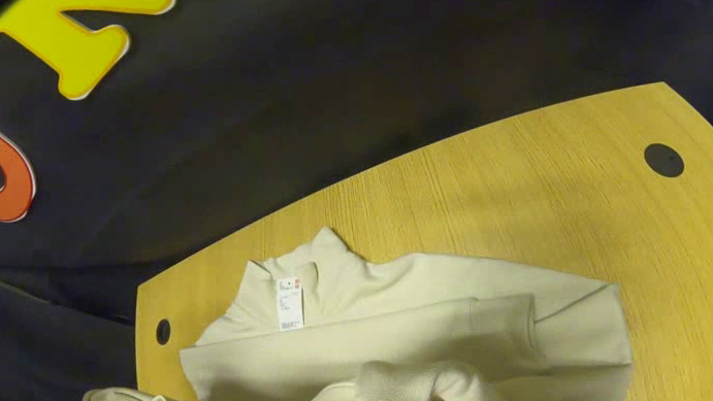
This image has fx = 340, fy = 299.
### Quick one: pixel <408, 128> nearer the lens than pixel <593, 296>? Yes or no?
No

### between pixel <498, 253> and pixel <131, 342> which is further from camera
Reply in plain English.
That's pixel <131, 342>.

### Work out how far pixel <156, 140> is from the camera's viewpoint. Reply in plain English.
I'd estimate 0.365 meters.

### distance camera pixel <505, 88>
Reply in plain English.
I'd estimate 0.371 meters.

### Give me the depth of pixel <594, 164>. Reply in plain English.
I'd say 0.339 meters.

